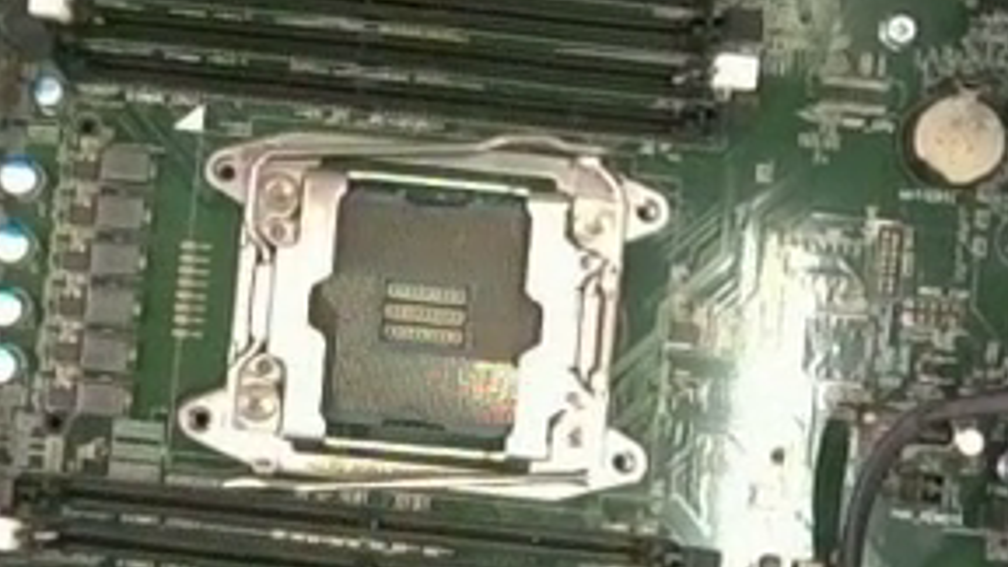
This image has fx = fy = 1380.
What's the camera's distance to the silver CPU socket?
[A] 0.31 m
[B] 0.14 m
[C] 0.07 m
A
